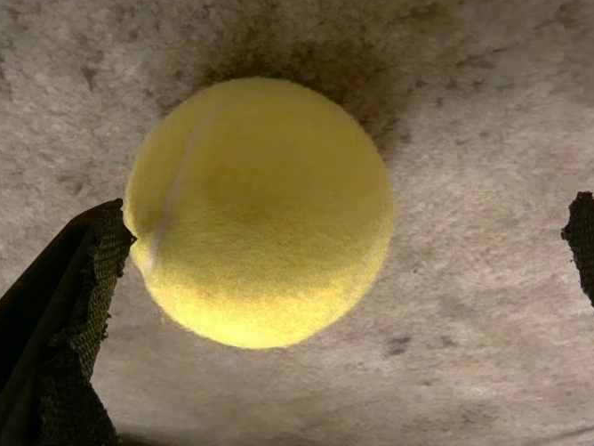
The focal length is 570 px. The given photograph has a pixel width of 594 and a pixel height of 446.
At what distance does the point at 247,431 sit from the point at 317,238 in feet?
1.05

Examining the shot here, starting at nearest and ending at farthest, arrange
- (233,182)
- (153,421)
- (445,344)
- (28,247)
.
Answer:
(233,182), (28,247), (445,344), (153,421)

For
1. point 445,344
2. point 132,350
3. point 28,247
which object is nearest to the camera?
point 28,247

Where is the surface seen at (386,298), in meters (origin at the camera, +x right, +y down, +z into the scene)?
(0.037, 0.031, 0.238)

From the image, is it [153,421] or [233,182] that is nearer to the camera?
[233,182]

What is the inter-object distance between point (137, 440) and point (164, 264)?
372 millimetres

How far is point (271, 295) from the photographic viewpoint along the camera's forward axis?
4.98 inches

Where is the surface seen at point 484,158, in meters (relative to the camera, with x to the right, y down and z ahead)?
(0.054, -0.019, 0.167)

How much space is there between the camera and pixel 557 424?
1.139 feet

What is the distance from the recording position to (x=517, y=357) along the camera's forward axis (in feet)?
0.90

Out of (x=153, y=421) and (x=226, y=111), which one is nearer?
(x=226, y=111)

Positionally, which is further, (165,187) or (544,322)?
(544,322)

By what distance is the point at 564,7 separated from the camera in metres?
0.13

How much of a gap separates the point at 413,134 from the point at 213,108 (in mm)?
61

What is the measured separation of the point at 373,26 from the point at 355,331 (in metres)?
0.16

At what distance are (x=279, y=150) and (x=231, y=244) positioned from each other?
0.87 inches

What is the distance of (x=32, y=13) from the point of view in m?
0.14

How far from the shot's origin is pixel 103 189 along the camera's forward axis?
0.19 metres

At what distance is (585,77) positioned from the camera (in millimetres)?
141

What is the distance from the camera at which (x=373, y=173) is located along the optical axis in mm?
130

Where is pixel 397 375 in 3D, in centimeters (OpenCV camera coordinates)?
(5.4, 8.0, 30.4)

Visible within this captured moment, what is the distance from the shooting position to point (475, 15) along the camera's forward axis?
13.0 cm

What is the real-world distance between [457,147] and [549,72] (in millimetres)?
32
